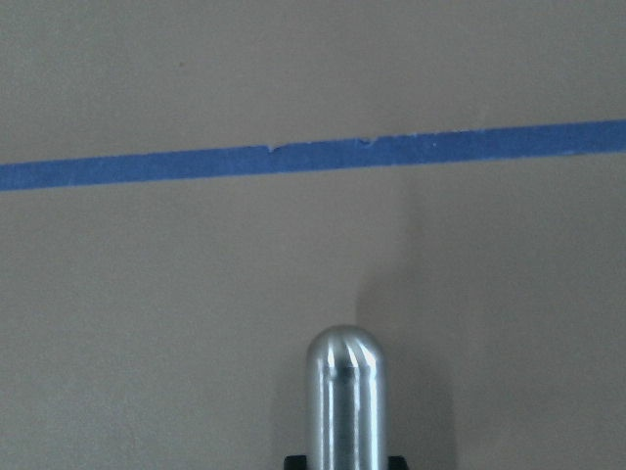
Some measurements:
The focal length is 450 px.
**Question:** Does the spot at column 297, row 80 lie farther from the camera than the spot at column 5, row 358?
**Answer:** No

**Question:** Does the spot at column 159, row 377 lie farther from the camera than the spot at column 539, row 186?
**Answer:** Yes

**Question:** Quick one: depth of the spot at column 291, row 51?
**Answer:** Around 15.1 centimeters

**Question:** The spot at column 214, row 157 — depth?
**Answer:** Around 15.9 centimeters

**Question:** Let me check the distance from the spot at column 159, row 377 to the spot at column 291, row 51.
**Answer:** Around 12.7 centimeters

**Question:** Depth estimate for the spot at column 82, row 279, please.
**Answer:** Around 17.1 centimeters

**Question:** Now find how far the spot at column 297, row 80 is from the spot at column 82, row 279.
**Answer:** Around 10.8 centimeters

